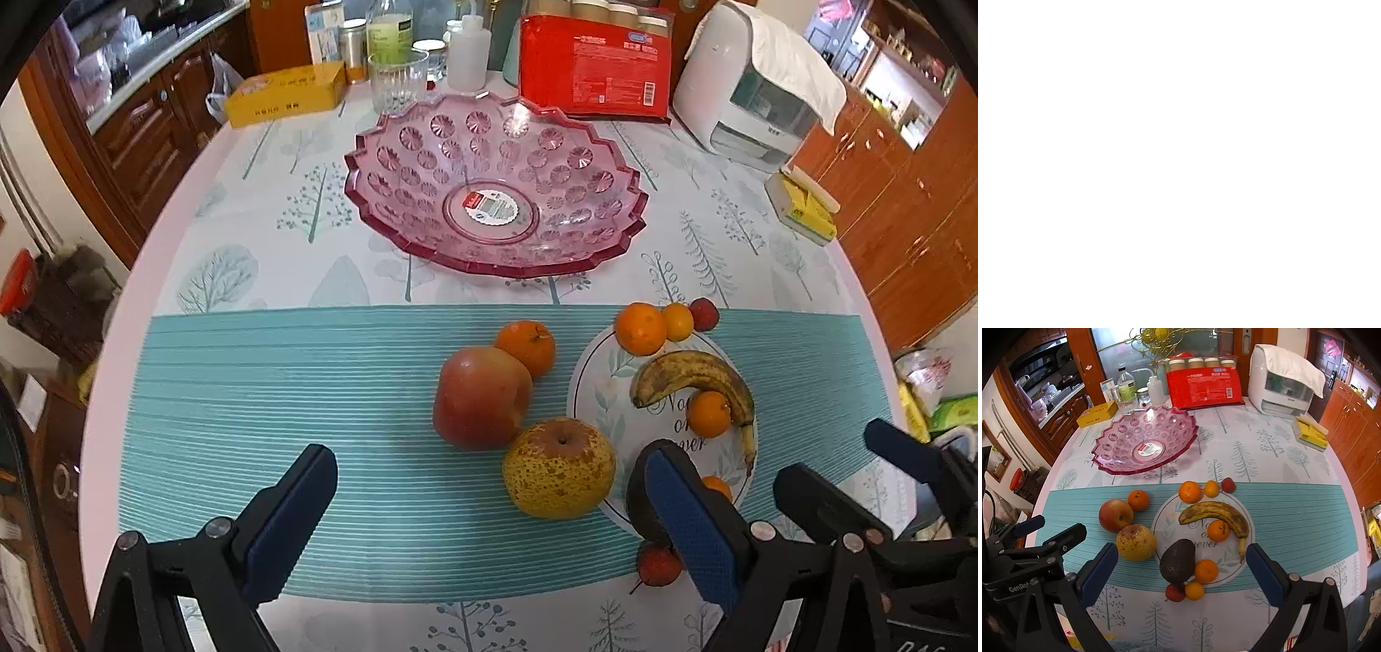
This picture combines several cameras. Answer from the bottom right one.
> Which is farther away in this picture, the dark avocado seen at (1178, 561) or the banana seen at (1217, 514)?
the banana
> Which sits closer to the camera, the red apple seen at (1116, 514) or the red package seen at (1204, 388), in this frame?
the red apple
